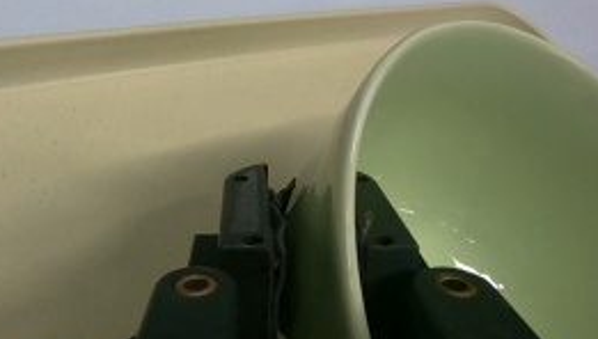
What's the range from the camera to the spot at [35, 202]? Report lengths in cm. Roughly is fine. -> The spot at [35, 202] sits about 12 cm away.
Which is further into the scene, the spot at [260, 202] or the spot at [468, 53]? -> I think the spot at [468, 53].
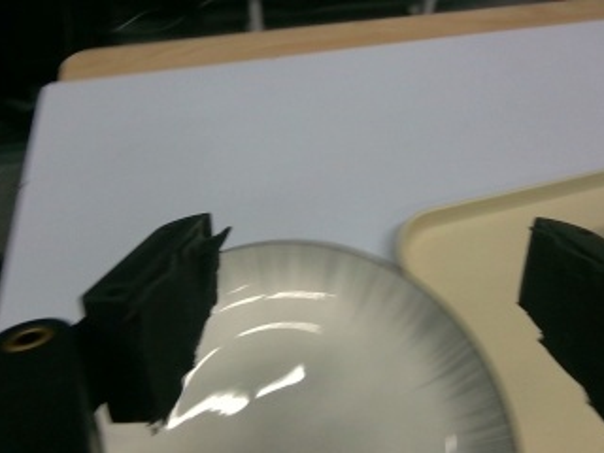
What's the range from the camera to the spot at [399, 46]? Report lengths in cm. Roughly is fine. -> The spot at [399, 46] sits about 41 cm away.
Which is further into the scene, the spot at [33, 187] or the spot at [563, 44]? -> I think the spot at [563, 44].
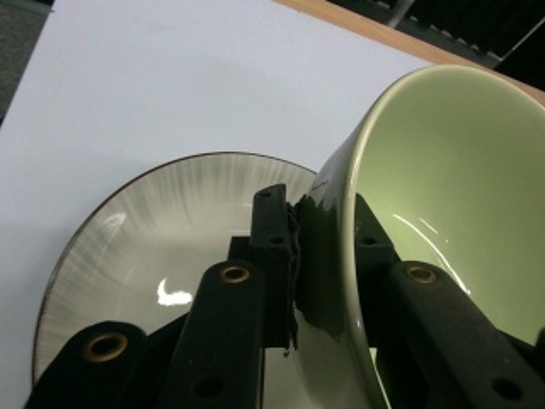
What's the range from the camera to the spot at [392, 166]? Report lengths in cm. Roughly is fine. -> The spot at [392, 166] sits about 17 cm away.
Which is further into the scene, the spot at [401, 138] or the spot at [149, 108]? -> I think the spot at [149, 108].
